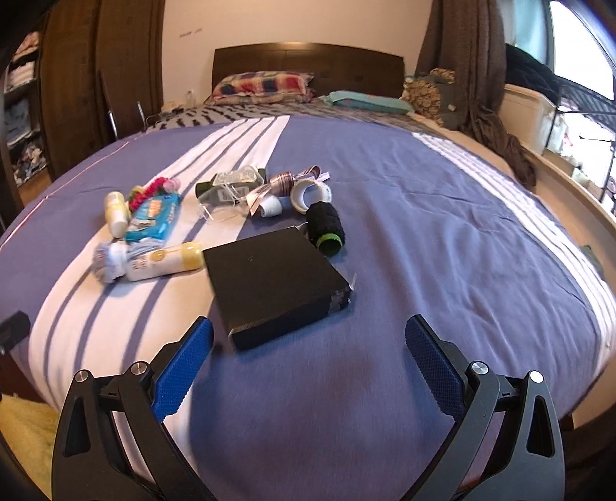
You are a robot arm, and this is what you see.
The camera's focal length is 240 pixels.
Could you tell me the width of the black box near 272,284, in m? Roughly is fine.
0.07 metres.
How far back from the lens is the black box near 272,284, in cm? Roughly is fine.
13 centimetres.
